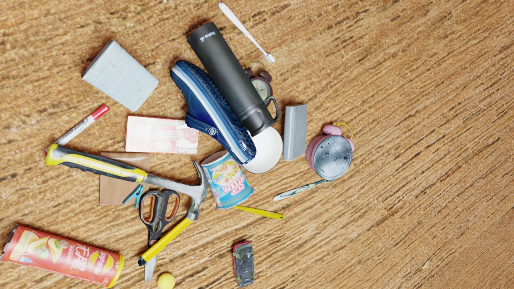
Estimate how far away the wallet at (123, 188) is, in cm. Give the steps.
Opposite edges: (120, 152), (120, 204)
Real span across the view ≈ 11.1 cm
Apparent span = 204 − 152 = 52 px
Focal length ≈ 370 px
Distance from the camera = focal length × real span ÷ apparent span = 370 × 11.1 ÷ 52 = 79.0 cm
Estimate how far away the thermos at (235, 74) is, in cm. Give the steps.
Opposite edges: (195, 29), (270, 126)
Real span across the view ≈ 25.5 cm
Apparent span = √((270 − 195)² + (126 − 29)²) = 123 px
Distance from the camera = focal length × real span ÷ apparent span = 370 × 25.5 ÷ 123 = 76.7 cm
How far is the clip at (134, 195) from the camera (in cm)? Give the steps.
Opposite edges: (142, 185), (134, 208)
Real span across the view ≈ 5.3 cm
Apparent span = √((142 − 134)² + (208 − 185)²) = 24 px
Distance from the camera = focal length × real span ÷ apparent span = 370 × 5.3 ÷ 24 = 81.7 cm
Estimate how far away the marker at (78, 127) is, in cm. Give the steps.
Opposite edges: (58, 144), (107, 106)
Real span across the view ≈ 12.2 cm
Apparent span = √((107 − 58)² + (144 − 106)²) = 62 px
Distance from the camera = focal length × real span ÷ apparent span = 370 × 12.2 ÷ 62 = 72.8 cm
